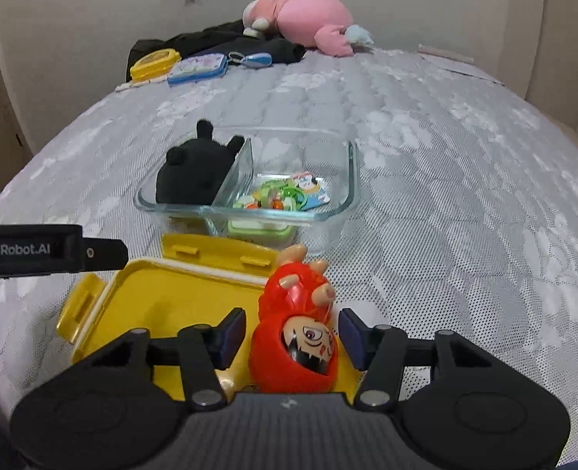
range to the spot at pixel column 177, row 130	426mm
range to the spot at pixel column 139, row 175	341mm
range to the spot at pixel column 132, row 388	53mm
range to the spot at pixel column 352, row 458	39mm
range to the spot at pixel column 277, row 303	158mm
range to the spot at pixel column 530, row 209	278mm
